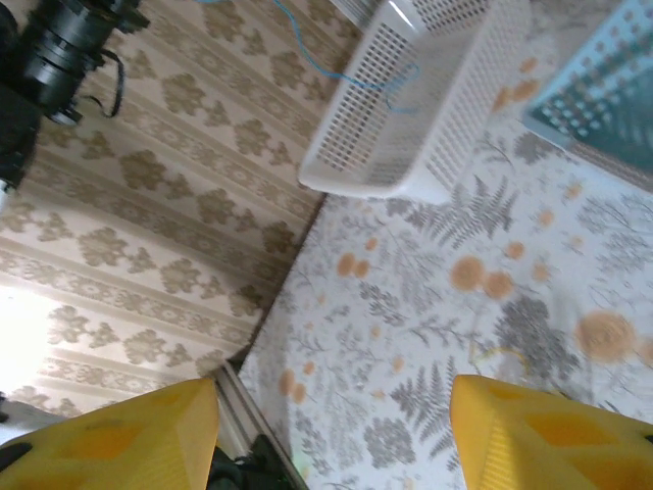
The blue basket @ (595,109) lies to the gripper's right.
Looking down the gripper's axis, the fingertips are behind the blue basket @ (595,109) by 325 mm.
